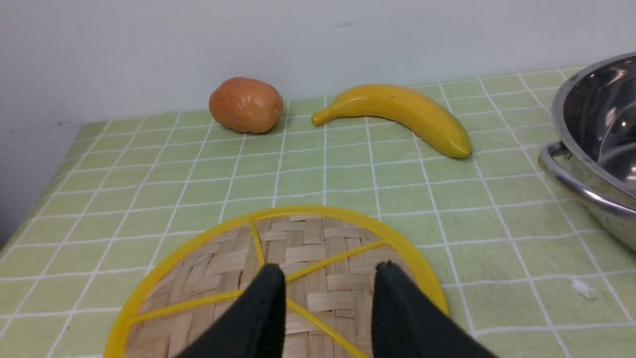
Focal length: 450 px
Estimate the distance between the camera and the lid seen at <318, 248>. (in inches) 12.6 inches.
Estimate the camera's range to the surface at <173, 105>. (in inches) 22.2 inches.
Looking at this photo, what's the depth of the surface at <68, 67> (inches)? 20.7 inches.
